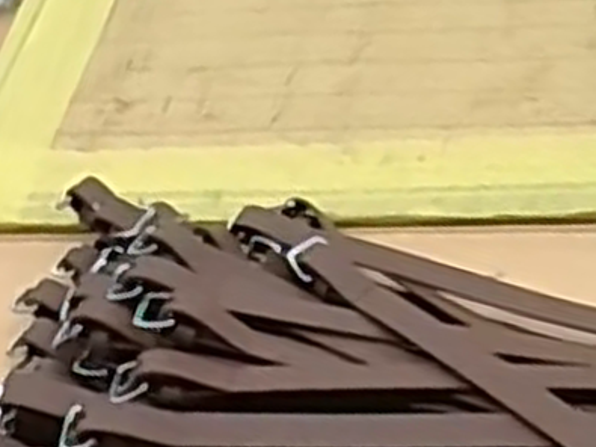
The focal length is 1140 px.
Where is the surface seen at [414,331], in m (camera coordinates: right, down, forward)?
(0.051, 0.047, 0.504)

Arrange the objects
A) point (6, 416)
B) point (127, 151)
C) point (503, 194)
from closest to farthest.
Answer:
point (6, 416), point (503, 194), point (127, 151)

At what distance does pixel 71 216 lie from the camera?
1.992 ft

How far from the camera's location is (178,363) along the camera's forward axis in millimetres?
494

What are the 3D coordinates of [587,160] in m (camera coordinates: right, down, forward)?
(0.154, -0.033, 0.599)

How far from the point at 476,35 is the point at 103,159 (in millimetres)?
236

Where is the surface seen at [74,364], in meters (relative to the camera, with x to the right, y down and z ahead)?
(-0.101, 0.064, 0.528)

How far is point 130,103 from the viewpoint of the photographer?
2.235ft

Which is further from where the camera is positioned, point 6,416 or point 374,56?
point 374,56

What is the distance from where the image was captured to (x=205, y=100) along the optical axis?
67.7 centimetres

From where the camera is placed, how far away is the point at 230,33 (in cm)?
72.0

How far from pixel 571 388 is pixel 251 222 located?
0.185 m

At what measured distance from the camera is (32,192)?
25.18 inches

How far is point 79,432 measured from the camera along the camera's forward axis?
0.479 meters

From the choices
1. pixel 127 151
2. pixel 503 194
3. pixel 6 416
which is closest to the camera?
pixel 6 416

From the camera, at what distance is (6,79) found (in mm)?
706

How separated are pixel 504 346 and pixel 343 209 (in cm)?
14.2

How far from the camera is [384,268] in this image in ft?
1.801

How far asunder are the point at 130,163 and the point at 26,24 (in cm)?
16.3

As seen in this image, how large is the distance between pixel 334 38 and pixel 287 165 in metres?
0.111

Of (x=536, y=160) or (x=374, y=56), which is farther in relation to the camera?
(x=374, y=56)

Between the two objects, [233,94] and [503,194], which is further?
[233,94]

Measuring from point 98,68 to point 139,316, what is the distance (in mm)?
249
